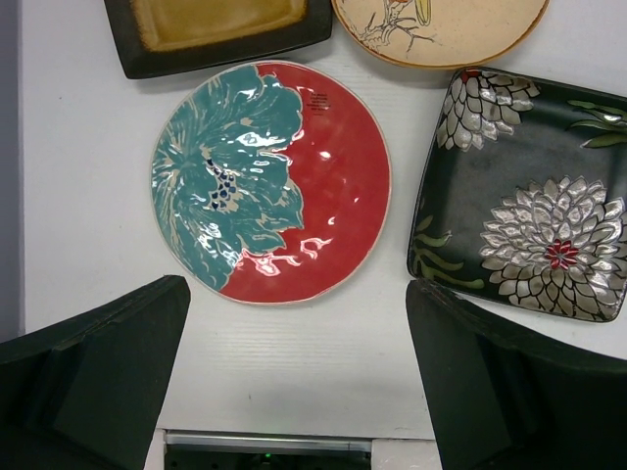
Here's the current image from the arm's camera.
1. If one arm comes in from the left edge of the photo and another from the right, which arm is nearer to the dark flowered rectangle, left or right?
right
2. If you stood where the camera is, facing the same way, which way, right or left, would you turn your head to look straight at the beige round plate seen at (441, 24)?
right
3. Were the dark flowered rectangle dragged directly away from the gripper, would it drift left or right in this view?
right
